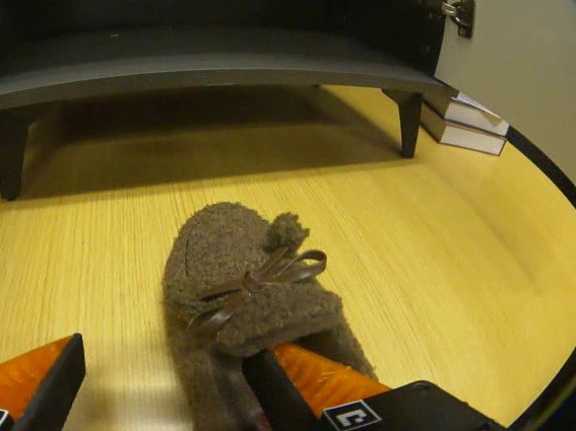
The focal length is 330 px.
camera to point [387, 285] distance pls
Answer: Around 242mm.
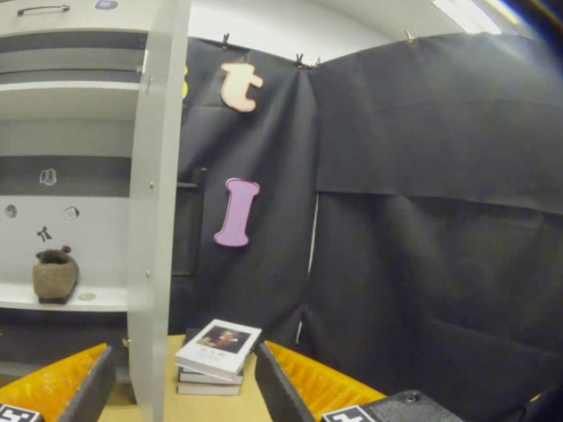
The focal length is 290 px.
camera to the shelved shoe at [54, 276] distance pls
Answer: Around 357mm.
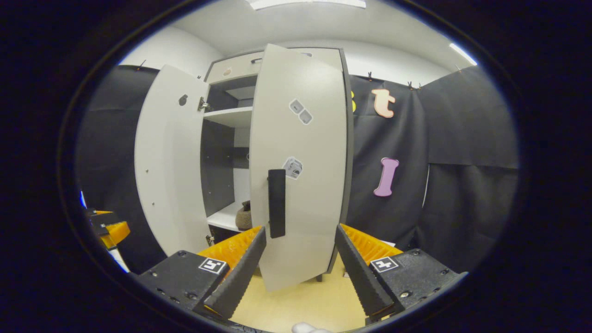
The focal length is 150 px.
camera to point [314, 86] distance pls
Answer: Around 333mm.
